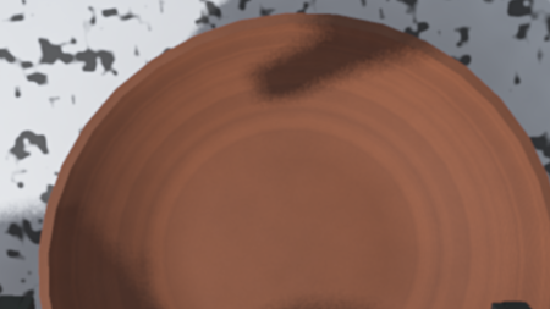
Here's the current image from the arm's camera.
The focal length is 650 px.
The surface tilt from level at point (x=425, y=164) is 33 deg.
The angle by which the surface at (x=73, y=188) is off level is 58 deg.
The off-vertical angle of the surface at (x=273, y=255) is 90 deg.
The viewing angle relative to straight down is 8 deg.
